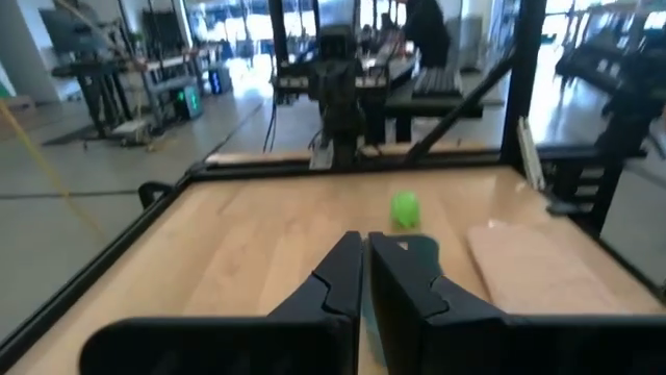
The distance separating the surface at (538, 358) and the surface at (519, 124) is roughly 78.4 cm.
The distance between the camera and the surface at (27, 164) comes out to 376.5 cm.
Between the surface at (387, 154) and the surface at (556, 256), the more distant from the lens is the surface at (387, 154).
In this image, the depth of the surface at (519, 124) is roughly 71.0 cm.
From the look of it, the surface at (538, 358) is 3.7 cm from the camera.
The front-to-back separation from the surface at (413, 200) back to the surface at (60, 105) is 456.5 cm.
